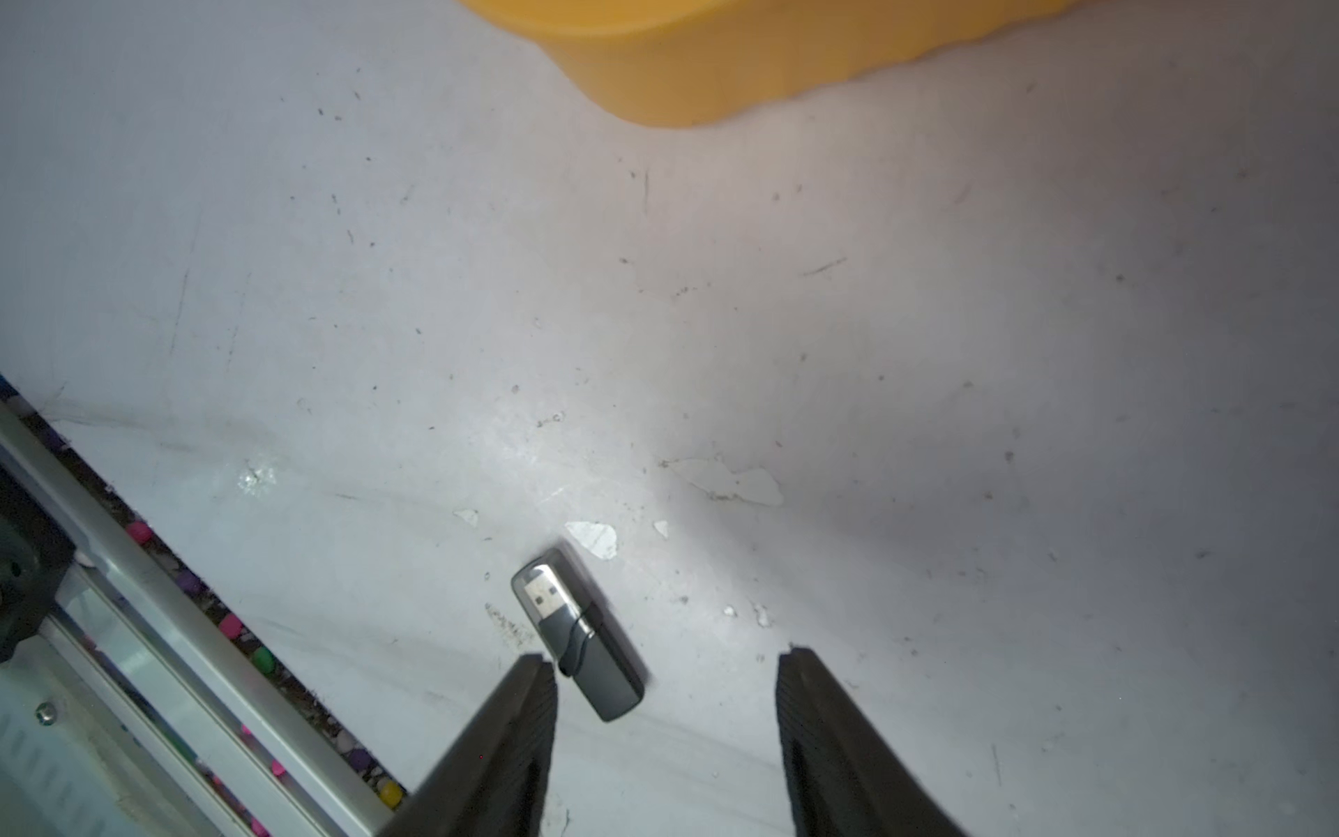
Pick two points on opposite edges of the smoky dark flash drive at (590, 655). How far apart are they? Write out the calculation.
Real span ≈ 5.4 cm
Edges: (535, 559), (623, 713)
Apparent span = sqrt((623 - 535)^2 + (713 - 559)^2) = 177 px
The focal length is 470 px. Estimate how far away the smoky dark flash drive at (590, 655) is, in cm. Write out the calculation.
Distance from the camera = focal length * real span / apparent span = 470 * 5.4 / 177 = 14.3 cm
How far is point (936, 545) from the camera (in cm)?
13.4
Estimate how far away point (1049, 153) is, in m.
0.119
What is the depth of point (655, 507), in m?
0.149
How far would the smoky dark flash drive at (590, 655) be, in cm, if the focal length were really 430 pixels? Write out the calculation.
Distance from the camera = focal length * real span / apparent span = 430 * 5.4 / 177 = 13.1 cm
